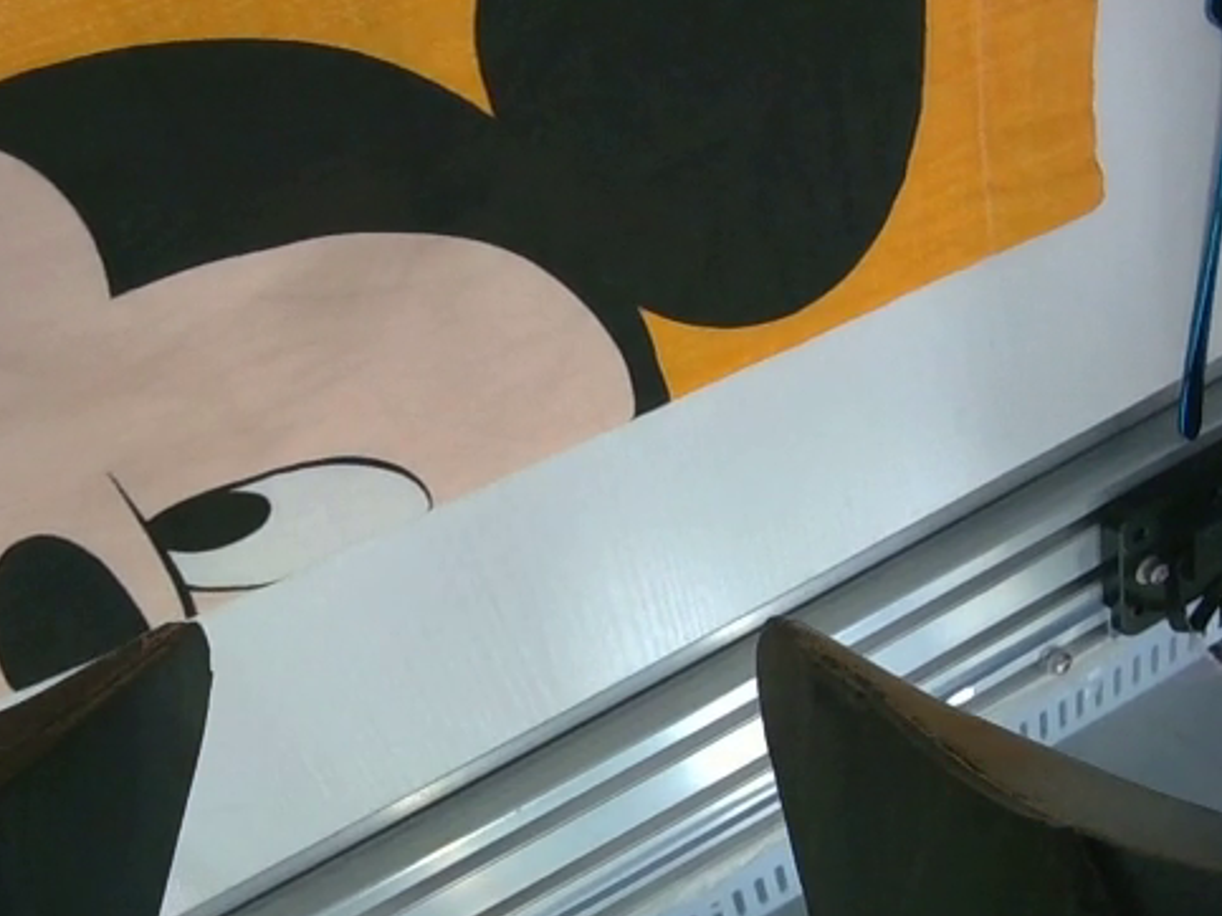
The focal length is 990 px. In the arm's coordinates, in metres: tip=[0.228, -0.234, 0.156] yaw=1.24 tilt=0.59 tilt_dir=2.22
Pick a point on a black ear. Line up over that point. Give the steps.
Black ear: pixel (717, 59)
Where the gripper would land: (308, 406)
Gap right in the image ≈ 0.119 m
Gap up in the image ≈ 0.086 m
Image right, in the arm's axes = (cos(yaw), sin(yaw)) = (cos(1.24), sin(1.24)) = (0.325, 0.946)
Image up, in the arm's axes = (-sin(yaw), cos(yaw)) = (-0.946, 0.325)
Move = gap right × image right + gap up × image up = 0.119 × (0.325, 0.946) + 0.086 × (-0.946, 0.325) = (-0.043, 0.141) m
Target = tip + move = (0.228, -0.234) + (-0.043, 0.141) = (0.185, -0.093) m
Distance to move = √((-0.043)² + 0.141²) = 0.147 m
Lined up before moving (within 0.02 m)? 0.147 ≥ 0.02, so no
